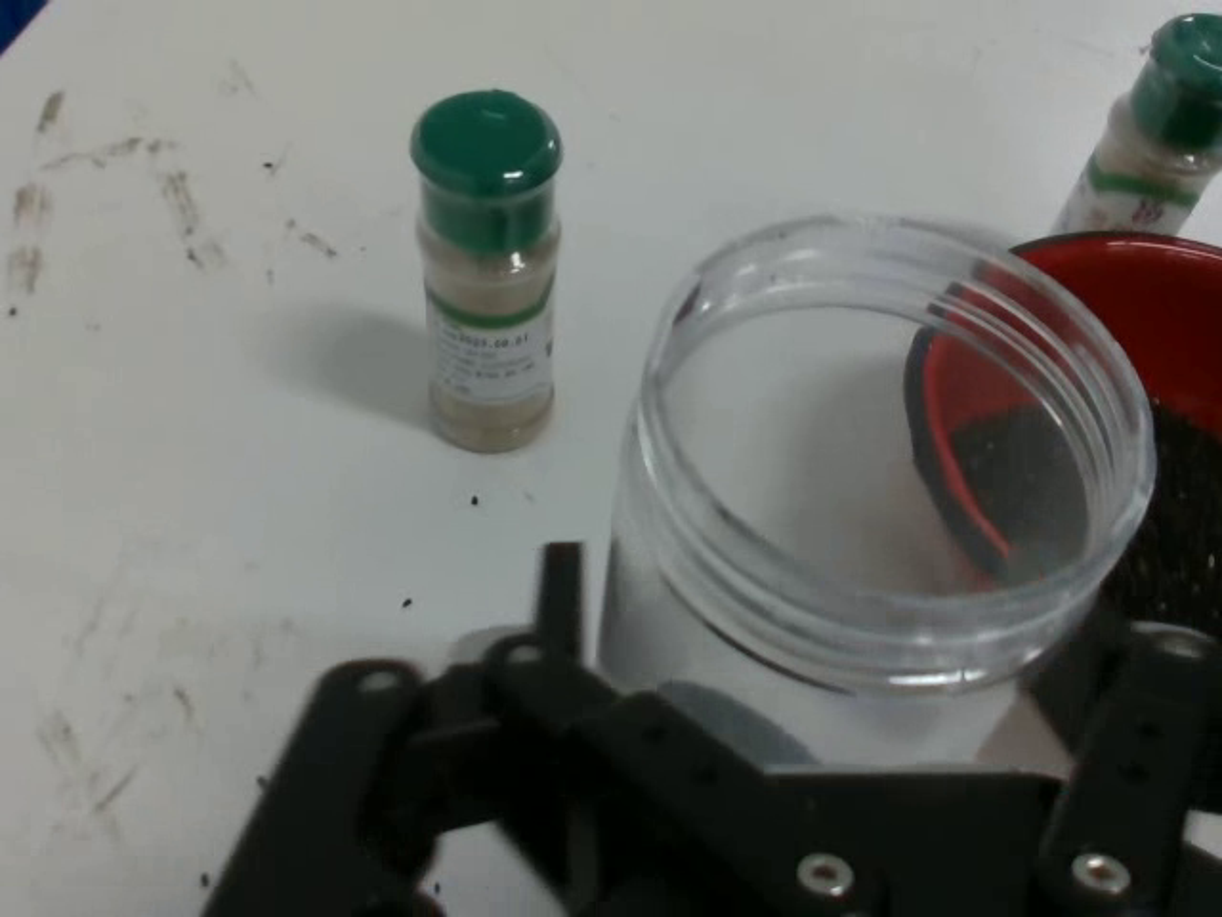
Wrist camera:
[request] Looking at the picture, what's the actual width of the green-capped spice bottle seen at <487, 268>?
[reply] ~1.3 inches.
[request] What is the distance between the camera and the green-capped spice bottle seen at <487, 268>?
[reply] ~11.5 inches.
